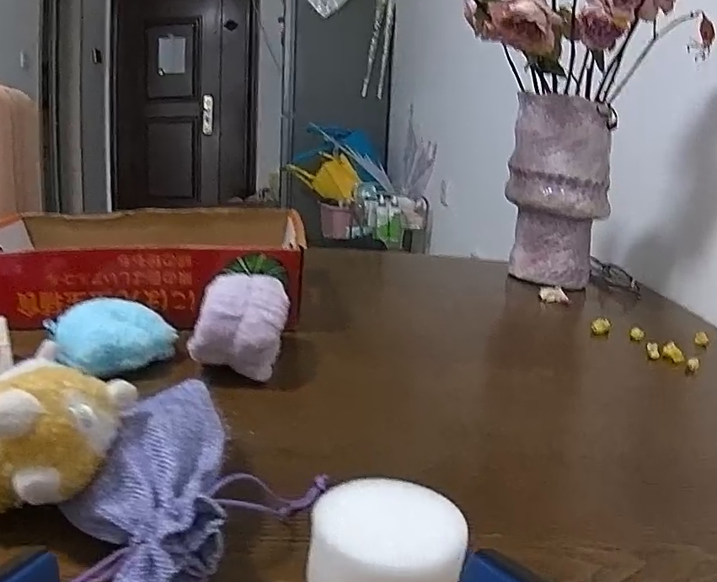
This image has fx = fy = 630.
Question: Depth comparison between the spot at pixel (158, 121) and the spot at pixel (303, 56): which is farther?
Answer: spot at pixel (158, 121)

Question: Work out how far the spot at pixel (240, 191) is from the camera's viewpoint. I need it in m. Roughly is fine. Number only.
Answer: 4.9

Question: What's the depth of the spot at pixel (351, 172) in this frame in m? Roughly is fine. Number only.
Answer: 2.9

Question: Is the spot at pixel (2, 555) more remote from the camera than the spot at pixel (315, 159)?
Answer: No.

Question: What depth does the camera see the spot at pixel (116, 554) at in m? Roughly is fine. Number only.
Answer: 0.2

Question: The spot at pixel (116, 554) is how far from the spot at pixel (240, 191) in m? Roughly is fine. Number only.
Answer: 4.9

